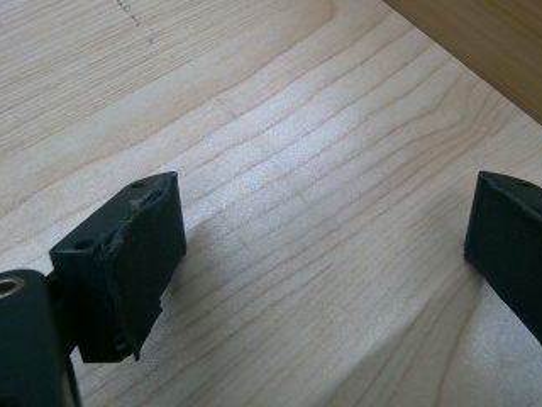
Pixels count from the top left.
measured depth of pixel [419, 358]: 8.7 centimetres
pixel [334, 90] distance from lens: 12.2 centimetres
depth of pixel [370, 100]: 11.9 centimetres
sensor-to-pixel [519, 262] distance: 7.1 centimetres
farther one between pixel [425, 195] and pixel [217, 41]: pixel [217, 41]
